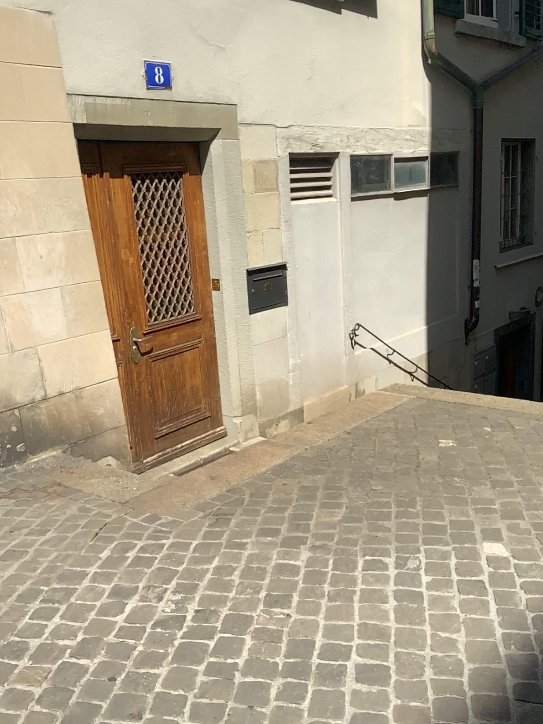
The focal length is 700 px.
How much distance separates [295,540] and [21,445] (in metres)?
1.85

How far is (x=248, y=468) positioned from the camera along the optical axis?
3.83m

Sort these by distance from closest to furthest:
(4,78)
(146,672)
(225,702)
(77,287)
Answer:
(225,702) < (146,672) < (4,78) < (77,287)

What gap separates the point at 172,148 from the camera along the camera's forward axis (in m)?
4.91

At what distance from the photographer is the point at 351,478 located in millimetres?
3415

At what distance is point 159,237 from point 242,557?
9.33 feet

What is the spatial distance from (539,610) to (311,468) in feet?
4.90

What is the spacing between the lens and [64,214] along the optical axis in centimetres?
402

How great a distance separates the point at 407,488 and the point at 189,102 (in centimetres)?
298

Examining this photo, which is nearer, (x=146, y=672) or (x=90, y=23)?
(x=146, y=672)

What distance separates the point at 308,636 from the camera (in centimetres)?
218

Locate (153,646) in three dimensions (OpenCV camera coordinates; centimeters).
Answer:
(-36, 87, 216)

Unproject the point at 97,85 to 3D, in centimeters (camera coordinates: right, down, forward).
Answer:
(-105, -166, 420)

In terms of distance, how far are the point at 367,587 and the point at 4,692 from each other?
3.88ft

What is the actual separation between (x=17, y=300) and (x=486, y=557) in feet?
8.88

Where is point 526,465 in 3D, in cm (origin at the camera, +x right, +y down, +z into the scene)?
(126, 51, 351)

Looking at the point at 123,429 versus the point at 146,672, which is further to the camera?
the point at 123,429

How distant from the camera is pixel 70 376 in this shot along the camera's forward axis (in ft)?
13.4

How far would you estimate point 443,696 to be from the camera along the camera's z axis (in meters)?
1.92

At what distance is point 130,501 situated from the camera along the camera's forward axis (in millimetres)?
3265

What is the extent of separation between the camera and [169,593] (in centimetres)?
244

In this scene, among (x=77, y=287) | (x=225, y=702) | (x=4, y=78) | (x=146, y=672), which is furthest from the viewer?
(x=77, y=287)
